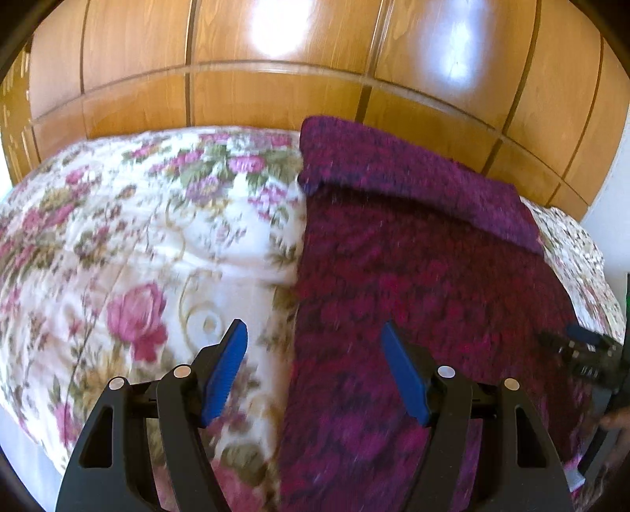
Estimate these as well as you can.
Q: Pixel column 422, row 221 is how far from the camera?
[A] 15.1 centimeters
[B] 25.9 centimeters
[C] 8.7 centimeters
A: [B] 25.9 centimeters
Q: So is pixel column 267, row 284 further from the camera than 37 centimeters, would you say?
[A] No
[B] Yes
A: [A] No
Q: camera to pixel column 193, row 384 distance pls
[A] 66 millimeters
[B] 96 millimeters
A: [A] 66 millimeters
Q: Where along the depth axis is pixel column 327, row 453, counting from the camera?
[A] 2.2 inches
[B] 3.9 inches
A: [B] 3.9 inches
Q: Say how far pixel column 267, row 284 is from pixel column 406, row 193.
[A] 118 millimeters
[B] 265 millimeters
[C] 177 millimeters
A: [C] 177 millimeters
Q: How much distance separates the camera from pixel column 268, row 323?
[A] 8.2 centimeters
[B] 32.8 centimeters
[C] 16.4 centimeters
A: [C] 16.4 centimeters
